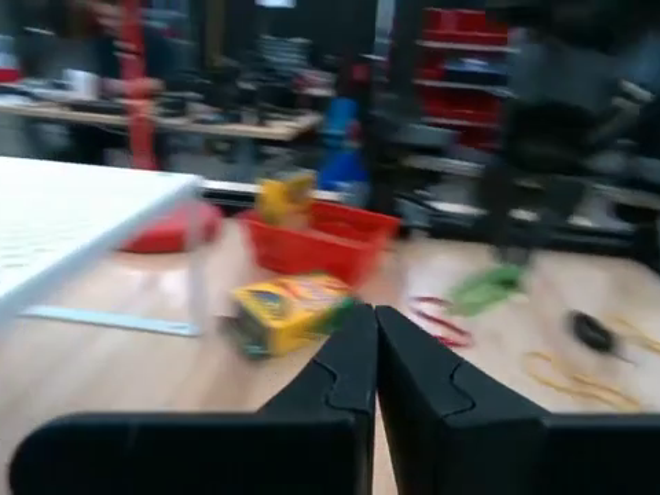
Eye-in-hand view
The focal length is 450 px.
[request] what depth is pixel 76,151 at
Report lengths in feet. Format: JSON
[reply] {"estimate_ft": 8.0}
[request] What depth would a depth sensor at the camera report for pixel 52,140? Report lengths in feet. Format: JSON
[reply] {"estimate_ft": 8.0}
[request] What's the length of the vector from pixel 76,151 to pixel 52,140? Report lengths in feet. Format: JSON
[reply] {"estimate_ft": 0.4}
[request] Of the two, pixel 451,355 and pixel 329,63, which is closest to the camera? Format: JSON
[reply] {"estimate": "pixel 451,355"}
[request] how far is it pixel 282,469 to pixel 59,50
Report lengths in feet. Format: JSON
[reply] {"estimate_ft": 9.1}
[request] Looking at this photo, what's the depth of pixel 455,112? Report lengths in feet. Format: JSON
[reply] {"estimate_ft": 11.9}
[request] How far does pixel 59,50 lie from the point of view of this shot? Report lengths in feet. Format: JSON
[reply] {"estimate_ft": 7.4}
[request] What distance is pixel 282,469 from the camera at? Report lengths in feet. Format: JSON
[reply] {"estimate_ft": 0.1}
